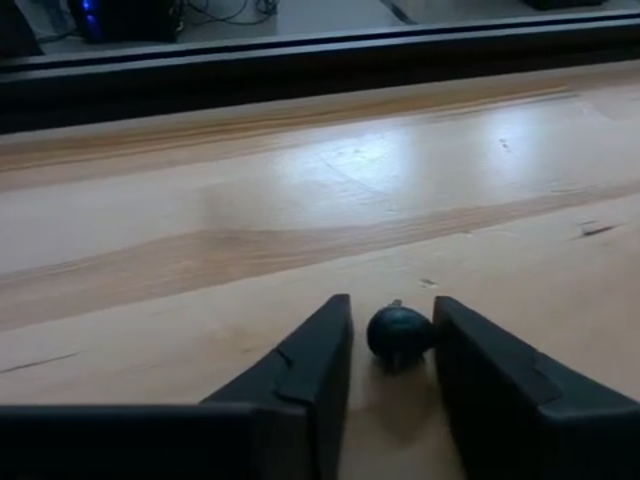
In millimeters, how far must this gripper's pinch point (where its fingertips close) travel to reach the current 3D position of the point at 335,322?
26

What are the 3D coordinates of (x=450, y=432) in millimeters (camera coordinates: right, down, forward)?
(28, 42, 91)

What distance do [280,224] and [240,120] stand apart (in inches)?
2.48

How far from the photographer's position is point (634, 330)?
10.6 cm

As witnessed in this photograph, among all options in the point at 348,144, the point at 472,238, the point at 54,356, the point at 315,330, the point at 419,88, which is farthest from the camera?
the point at 419,88

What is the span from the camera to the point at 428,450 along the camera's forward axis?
0.290 feet

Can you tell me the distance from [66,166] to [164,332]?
8.4cm

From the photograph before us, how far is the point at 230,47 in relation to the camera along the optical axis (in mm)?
181

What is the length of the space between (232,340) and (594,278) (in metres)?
0.102

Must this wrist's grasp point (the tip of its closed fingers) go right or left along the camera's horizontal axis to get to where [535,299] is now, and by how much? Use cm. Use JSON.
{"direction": "right", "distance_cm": 3.9}

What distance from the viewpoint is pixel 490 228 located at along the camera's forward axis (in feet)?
0.437

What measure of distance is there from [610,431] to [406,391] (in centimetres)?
5.9

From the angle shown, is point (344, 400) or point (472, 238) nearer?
point (344, 400)

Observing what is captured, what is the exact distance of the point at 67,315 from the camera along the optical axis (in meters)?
0.115

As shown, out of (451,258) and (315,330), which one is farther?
(451,258)

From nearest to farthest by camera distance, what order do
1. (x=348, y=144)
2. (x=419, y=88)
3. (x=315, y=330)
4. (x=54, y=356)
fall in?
(x=315, y=330)
(x=54, y=356)
(x=348, y=144)
(x=419, y=88)

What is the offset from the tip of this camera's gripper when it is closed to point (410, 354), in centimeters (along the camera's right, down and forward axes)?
(0.0, 0.6, -1.2)

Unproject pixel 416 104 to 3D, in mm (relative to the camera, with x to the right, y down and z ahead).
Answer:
(43, -59, 186)

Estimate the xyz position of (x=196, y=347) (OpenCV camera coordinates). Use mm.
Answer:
(-30, 26, 107)

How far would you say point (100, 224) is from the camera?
13.8 centimetres

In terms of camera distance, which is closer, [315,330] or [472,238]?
[315,330]

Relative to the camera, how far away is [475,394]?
76mm

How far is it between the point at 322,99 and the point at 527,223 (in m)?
0.102

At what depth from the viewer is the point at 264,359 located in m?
0.072

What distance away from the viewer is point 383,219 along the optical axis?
5.39 inches

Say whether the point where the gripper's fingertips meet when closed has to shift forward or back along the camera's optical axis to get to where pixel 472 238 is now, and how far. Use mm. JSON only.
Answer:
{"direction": "forward", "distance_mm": 22}

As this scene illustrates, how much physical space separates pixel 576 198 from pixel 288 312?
0.107 metres
